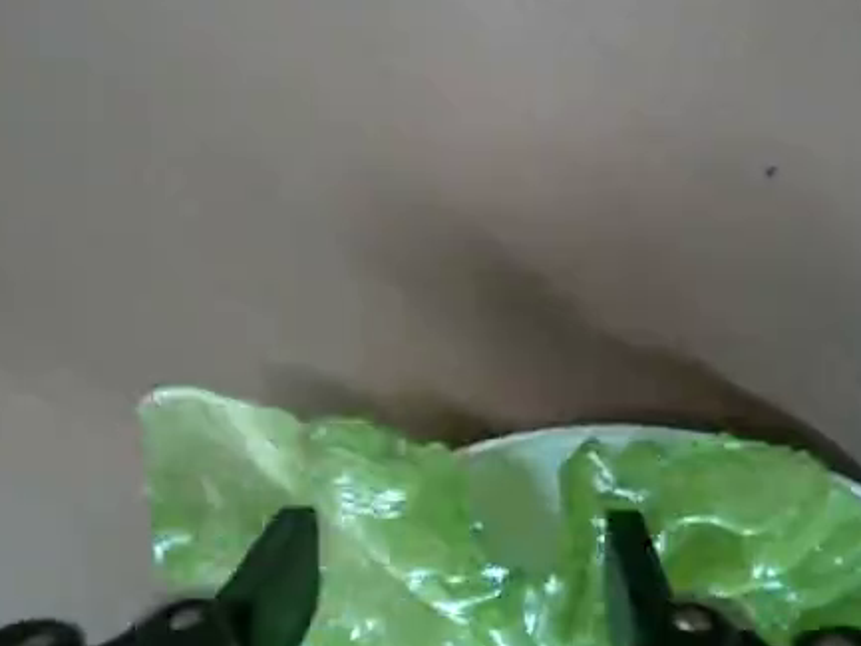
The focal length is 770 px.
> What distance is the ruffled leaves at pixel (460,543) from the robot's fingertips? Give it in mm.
6 mm
